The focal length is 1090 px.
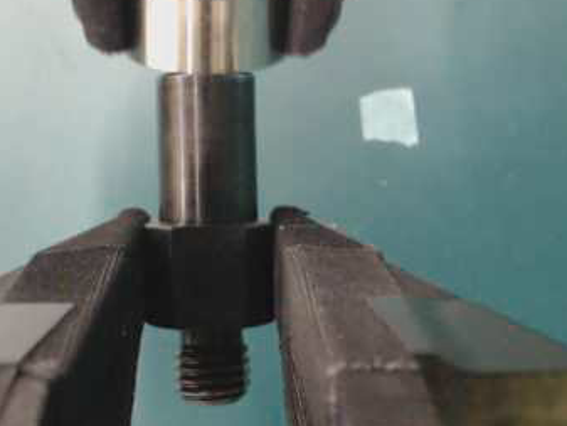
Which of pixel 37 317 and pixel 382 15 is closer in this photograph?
pixel 37 317

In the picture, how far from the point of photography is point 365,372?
0.273 feet

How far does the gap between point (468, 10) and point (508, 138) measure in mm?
32

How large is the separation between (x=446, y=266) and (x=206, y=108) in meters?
0.09

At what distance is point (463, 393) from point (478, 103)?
167mm

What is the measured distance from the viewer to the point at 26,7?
0.821ft

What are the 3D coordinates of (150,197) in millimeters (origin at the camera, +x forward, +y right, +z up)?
(234, -29, 3)

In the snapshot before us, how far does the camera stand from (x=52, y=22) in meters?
0.25

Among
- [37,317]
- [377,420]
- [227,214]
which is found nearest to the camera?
[377,420]

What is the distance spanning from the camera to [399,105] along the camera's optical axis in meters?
0.24

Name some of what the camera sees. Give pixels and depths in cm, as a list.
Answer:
- dark-grey stepped metal rod (206,169): 15.4 cm

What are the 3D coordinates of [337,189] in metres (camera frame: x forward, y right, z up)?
(0.233, 0.011, 0.005)

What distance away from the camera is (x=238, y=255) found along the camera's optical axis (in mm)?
153

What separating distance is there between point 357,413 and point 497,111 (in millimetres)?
170

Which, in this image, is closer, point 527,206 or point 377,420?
point 377,420

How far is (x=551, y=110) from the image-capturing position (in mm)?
238

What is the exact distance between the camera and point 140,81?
243 millimetres

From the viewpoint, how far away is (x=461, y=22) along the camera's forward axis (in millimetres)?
245
